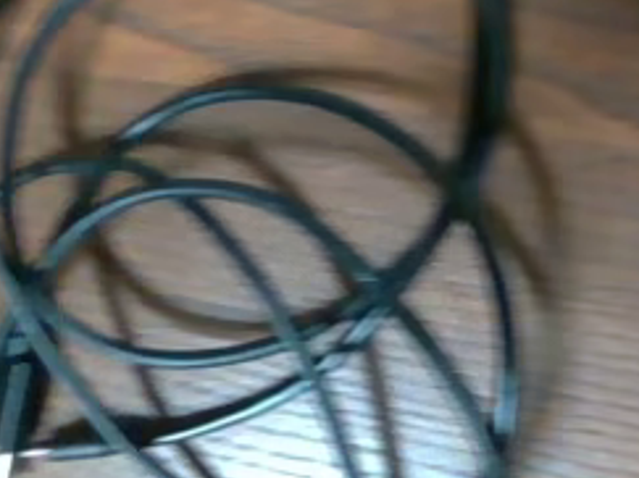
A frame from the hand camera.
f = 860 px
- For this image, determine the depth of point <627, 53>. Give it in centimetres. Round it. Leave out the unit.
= 19
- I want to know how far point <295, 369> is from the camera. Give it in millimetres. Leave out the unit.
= 215
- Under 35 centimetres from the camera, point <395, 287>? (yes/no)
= Yes.
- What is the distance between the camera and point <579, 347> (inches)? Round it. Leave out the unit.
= 8
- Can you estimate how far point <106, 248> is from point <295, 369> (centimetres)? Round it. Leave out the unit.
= 6
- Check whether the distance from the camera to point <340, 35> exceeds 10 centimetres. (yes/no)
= Yes.
